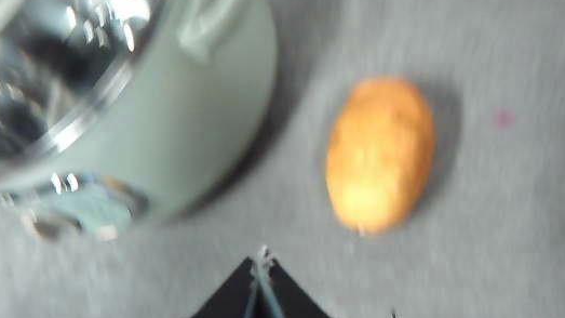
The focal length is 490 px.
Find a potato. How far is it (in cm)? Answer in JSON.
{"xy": [379, 154], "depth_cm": 26.1}
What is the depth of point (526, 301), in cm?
25.3
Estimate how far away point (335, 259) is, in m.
0.312
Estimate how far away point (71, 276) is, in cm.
42.5
